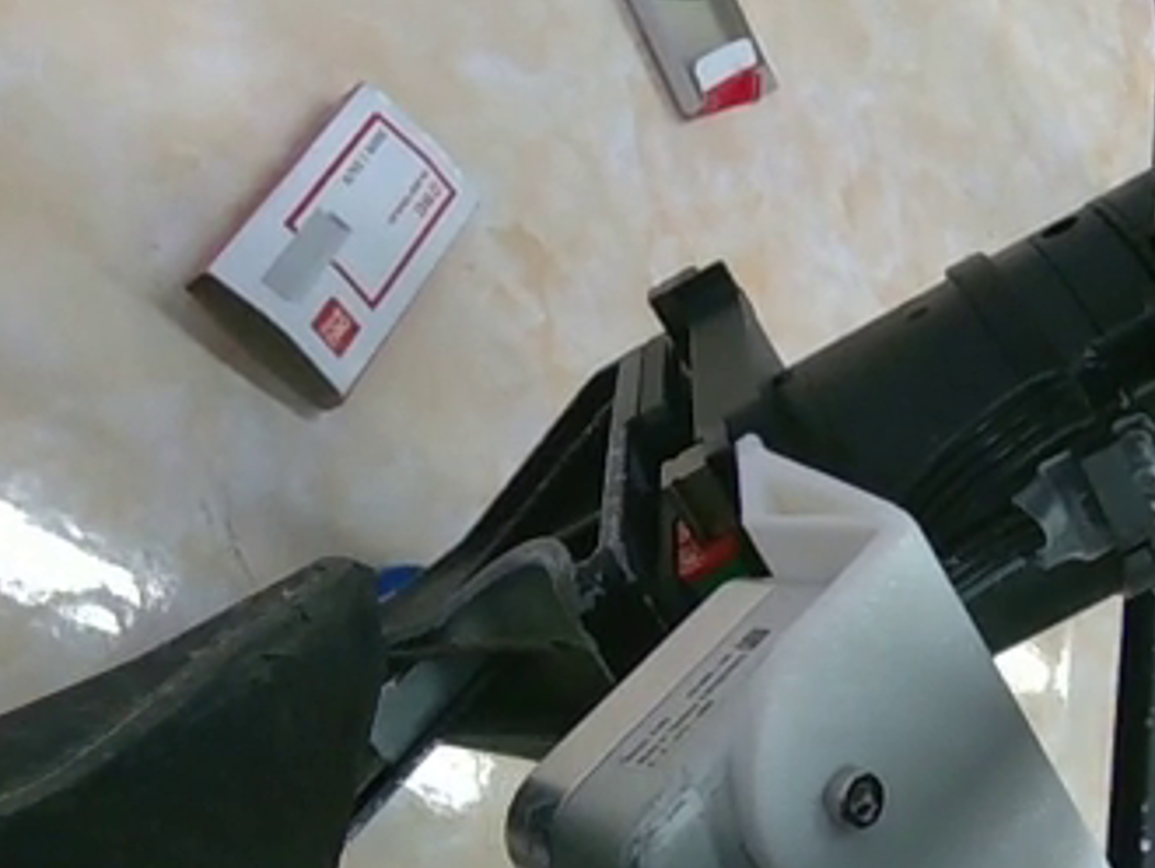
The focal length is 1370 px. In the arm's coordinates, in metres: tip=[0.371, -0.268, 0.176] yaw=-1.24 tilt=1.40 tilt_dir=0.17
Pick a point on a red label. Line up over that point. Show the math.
Red label: at (337, 327)
Going straight down, the gripper lands at: (772, 591)
Error right in the picture ≈ 0.004 m
Error up in the picture ≈ 0.098 m
Picture right, in the arm's axes = (cos(yaw), sin(yaw)) = (cos(-1.24), sin(-1.24)) = (0.325, -0.946)
Picture up, in the arm's axes = (-sin(yaw), cos(yaw)) = (0.946, 0.325)
Move = error right × picture right + error up × picture up = 0.004 × (0.325, -0.946) + 0.098 × (0.946, 0.325) = (0.094, 0.028) m
Target = tip + move = (0.371, -0.268) + (0.094, 0.028) = (0.465, -0.240) m
Distance to move = √(0.094² + 0.028²) = 0.098 m
Lined up before moving (within 0.02 m)? 0.098 ≥ 0.02, so no
